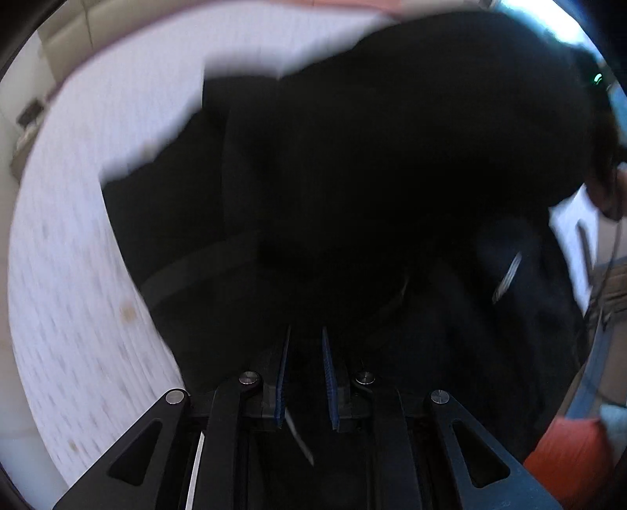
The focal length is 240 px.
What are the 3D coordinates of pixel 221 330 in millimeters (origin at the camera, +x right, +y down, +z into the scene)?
(-78, 55, 192)

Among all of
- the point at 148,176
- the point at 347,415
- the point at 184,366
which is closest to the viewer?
the point at 347,415

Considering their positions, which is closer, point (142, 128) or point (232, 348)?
point (232, 348)

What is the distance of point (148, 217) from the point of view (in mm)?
228

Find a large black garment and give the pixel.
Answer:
(372, 156)

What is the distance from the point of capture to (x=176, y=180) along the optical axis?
246mm

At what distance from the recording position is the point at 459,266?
0.787 ft

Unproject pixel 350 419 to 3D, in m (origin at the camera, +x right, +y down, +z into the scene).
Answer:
(0.011, 0.046, 0.062)

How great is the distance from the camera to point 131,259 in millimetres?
210

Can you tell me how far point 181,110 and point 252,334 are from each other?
0.388 m

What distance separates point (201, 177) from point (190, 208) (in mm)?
45

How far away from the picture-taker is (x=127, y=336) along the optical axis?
0.190 metres

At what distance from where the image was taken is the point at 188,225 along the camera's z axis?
22.7cm

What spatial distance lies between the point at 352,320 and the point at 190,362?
15.1 cm

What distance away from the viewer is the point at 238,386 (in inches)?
2.71

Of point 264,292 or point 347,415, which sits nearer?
point 347,415

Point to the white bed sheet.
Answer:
(78, 274)

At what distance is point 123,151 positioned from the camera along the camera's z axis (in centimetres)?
28.1
